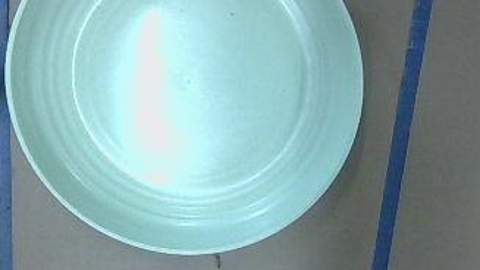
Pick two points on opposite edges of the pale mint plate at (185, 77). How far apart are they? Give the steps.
Actual size ≈ 19.5 cm
Opposite edges: (5, 77), (361, 77)
Size in the image = 361 − 5 = 356 px
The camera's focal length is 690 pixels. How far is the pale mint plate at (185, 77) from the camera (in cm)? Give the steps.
Distance from the camera = focal length × actual size ÷ size in the image = 690 × 19.5 ÷ 356 = 37.8 cm
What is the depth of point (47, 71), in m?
0.39
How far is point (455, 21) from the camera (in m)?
0.39
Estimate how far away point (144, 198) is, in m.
0.41
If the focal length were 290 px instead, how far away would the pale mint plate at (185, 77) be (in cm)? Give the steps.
Distance from the camera = focal length × actual size ÷ size in the image = 290 × 19.5 ÷ 356 = 15.9 cm
